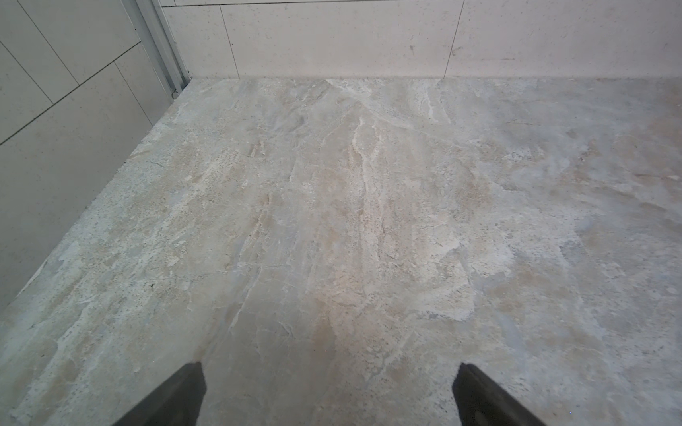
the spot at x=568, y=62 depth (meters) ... 0.38
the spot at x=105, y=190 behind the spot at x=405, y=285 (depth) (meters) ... 0.06
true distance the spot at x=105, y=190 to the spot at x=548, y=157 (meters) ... 0.42
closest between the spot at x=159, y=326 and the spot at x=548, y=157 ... spot at x=159, y=326
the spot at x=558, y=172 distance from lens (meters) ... 0.25
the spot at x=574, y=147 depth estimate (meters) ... 0.27
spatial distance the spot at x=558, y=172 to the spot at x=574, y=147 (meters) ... 0.05
